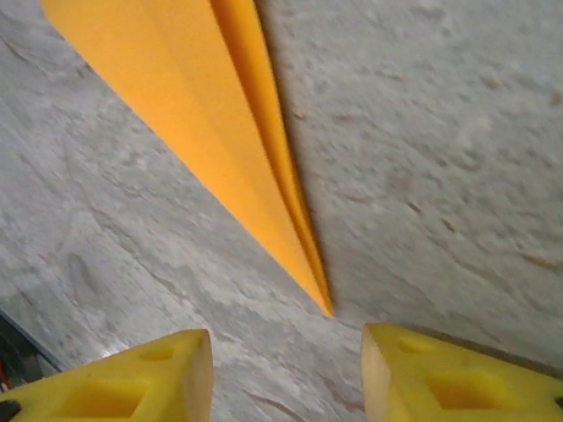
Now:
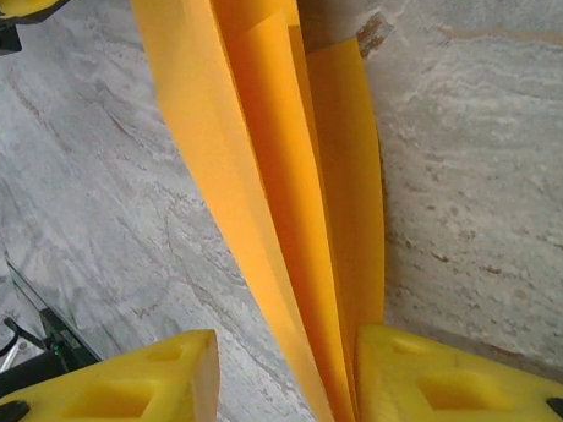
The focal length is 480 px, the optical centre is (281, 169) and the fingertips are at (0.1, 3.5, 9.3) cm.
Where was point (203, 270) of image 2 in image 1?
[101, 191]
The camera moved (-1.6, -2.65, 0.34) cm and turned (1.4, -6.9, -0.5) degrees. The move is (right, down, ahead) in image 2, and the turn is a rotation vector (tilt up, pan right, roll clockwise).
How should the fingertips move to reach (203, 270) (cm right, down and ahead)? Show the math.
Match in image 1: (101, 191)
Lens distortion: small
Corrected for the turn = (101, 191) rotated by (-1.4, 6.9, 0.5) degrees = (164, 200)
Disparity in y = 200 - 270 = -70 px
Pixels from centre = 200 - 169 = 31 px
Depth = (focal length × move down - pixels from centre × move ahead) / disparity = (480 × (-2.65) - 31 × 0.34) / (-70) = (-1272 - 10.54) / (-70) = -1282.54 / (-70) = 18.3 cm
Right of the camera = (x - centre x) × depth / focal length = (203 - 281) × 18.3 / 480 = -3.0 cm
Down from the camera = (y - centre y) × depth / focal length = (270 - 169) × 18.3 / 480 = 3.9 cm
From the fingertips = (right, down, depth) - fingertips = (-3.0, 3.9, 18.3) - (0.1, 3.5, 9.3) = (-3.1, 0.4, 9.0) cm
Between the fingers? no
